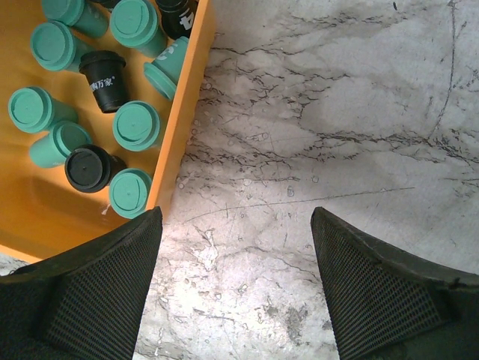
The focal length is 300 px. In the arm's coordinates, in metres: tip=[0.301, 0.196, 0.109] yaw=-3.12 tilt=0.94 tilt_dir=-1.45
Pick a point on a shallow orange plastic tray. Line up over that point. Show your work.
Shallow orange plastic tray: at (47, 217)
Spot straight below the gripper: (251, 210)
Offset right in the picture ≈ -0.178 m
Offset up in the picture ≈ -0.006 m
Picture right, in the arm's axes = (cos(yaw), sin(yaw)) = (cos(-3.12), sin(-3.12)) = (-1.000, -0.022)
Picture up, in the arm's axes = (-sin(yaw), cos(yaw)) = (0.022, -1.000)
Move = offset right · picture right + offset up · picture up = -0.178 · (-1.000, -0.022) + (-0.006) · (0.022, -1.000) = (0.178, 0.010) m
Target = tip + move = (0.301, 0.196) + (0.178, 0.010) = (0.479, 0.206) m
Distance to move = √(0.178² + 0.010²) = 0.178 m
Already lined up (within 0.02 m)? 0.178 ≥ 0.02, so no
